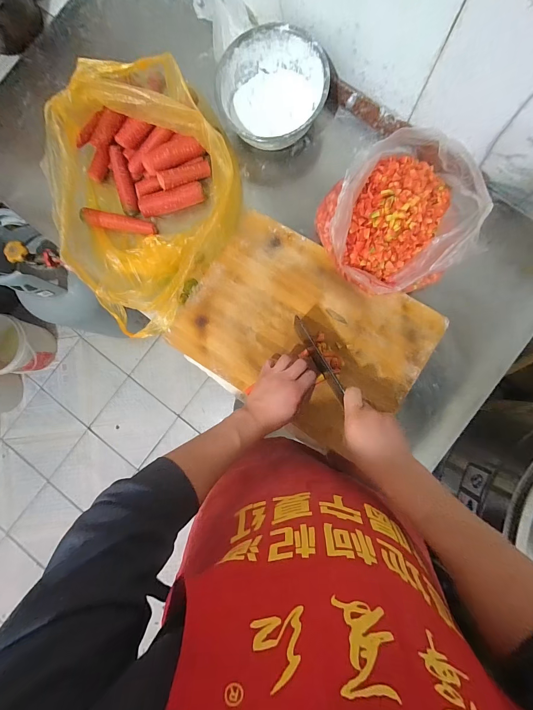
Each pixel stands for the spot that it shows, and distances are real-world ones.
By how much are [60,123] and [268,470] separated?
26.38 inches

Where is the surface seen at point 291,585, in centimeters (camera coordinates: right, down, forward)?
(2.1, 19.5, 25.7)

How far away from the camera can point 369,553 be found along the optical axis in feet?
0.96

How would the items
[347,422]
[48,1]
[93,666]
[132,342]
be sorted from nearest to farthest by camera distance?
[93,666], [347,422], [48,1], [132,342]

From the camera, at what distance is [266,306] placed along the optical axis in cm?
57.9

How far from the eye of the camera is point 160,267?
22.49 inches

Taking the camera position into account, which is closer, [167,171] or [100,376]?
[167,171]

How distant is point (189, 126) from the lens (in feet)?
1.69

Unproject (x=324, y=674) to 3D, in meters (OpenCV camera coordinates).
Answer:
(0.035, 0.195, 0.186)

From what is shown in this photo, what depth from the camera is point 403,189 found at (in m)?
0.50

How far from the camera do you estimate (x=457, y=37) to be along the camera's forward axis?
16.62 inches

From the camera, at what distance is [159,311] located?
0.58 metres

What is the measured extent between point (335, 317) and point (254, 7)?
0.60 meters

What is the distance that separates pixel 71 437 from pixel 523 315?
169.9 cm

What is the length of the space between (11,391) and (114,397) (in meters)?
0.45

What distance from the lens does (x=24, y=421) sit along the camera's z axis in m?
1.43

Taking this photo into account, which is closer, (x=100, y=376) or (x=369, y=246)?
(x=369, y=246)

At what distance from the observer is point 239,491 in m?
0.46

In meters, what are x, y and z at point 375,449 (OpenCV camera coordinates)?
(0.141, 0.123, 0.395)

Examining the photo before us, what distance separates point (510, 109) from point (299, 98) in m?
0.36

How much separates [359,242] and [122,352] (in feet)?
4.04

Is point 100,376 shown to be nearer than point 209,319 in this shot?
No

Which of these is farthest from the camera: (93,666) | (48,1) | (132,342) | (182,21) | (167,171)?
(132,342)
